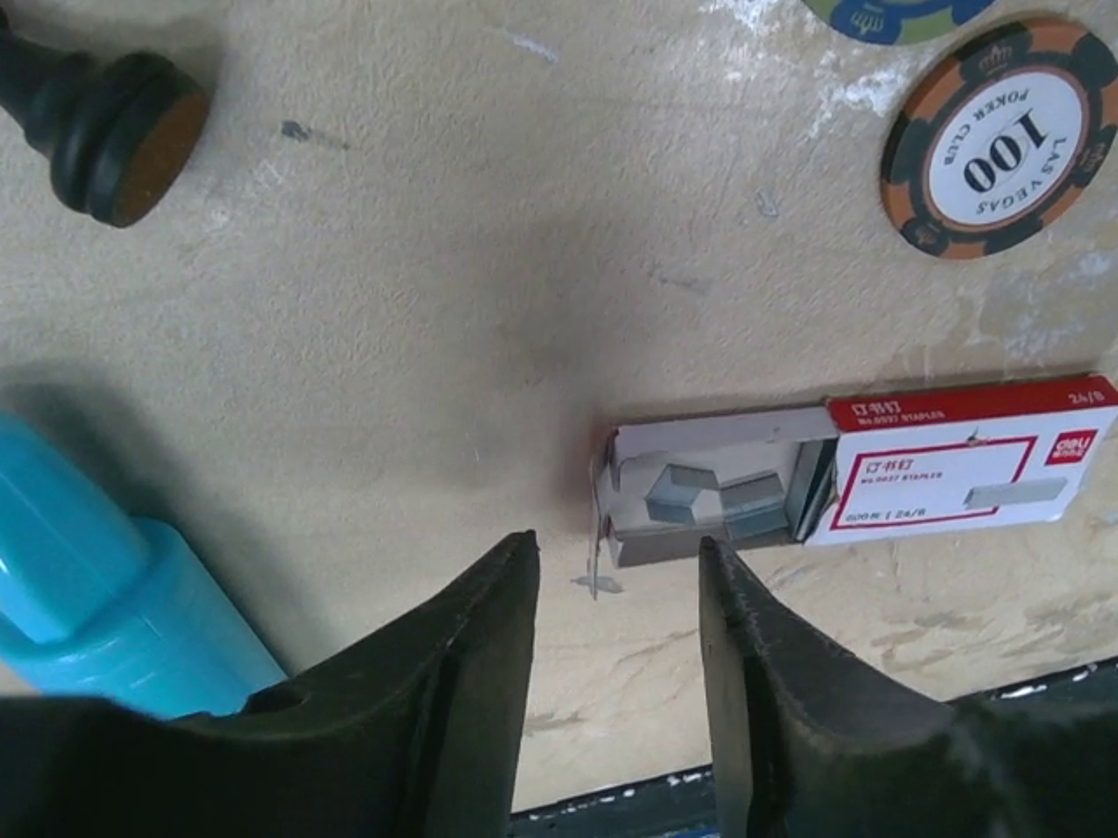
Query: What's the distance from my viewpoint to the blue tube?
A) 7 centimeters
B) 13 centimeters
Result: B
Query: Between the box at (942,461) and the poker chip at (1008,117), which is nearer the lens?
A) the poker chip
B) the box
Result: A
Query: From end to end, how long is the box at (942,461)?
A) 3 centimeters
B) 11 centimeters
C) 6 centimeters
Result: B
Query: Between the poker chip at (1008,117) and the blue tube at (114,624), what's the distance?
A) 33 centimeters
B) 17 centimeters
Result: B
